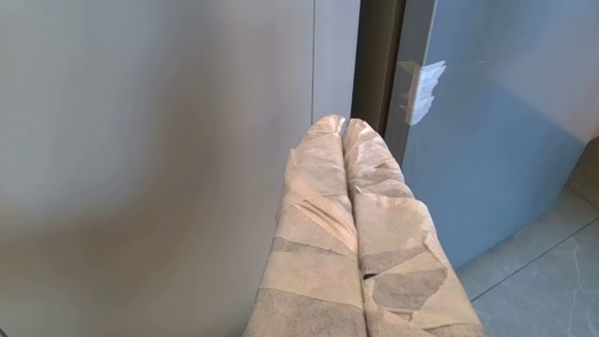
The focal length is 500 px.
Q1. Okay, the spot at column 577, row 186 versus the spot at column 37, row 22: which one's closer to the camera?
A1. The spot at column 37, row 22.

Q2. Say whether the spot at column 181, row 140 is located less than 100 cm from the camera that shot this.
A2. Yes.

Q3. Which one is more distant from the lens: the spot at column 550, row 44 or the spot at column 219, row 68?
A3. The spot at column 550, row 44.

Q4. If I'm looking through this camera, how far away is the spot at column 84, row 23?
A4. Around 41.9 cm.

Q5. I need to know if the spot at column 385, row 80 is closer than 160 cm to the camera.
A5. Yes.

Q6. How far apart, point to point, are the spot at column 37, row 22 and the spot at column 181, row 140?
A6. Around 19.9 cm.

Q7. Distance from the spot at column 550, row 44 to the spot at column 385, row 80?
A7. Around 27.6 cm.

